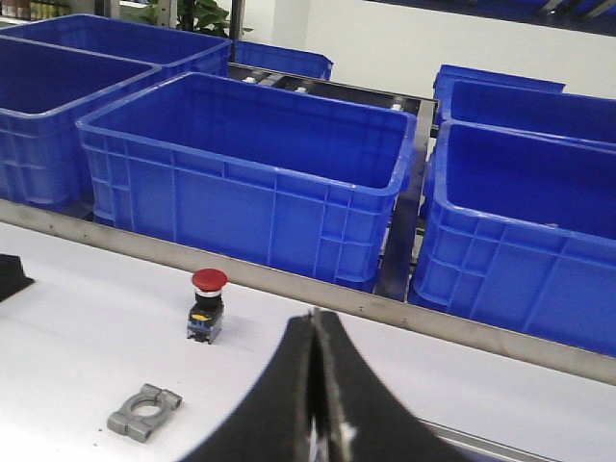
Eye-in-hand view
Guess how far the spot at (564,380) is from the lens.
56.2cm
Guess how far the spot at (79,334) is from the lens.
51.4cm
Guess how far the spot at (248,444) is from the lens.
6.5cm
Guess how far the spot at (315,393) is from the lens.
9.1cm
